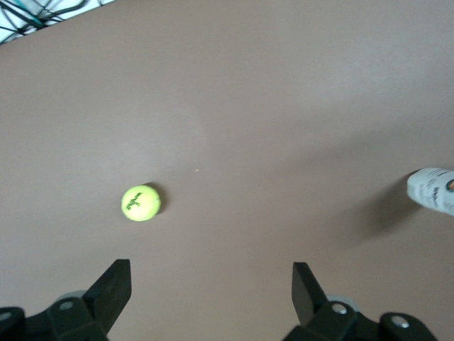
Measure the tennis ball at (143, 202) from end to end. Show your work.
Actual size ≈ 6.8 cm
Edges: (122, 208), (158, 198)
Size in pixels = √((158 - 122)² + (208 - 198)²) = 37 px
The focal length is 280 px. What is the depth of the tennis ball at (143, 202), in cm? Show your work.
Distance from the camera = focal length · actual size / size in pixels = 280 · 6.8 / 37 = 51.5 cm
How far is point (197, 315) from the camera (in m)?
0.598
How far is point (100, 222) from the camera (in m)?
0.575
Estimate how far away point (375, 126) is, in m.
0.532
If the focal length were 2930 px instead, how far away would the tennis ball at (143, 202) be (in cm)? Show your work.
Distance from the camera = focal length · actual size / size in pixels = 2930 · 6.8 / 37 = 538.5 cm
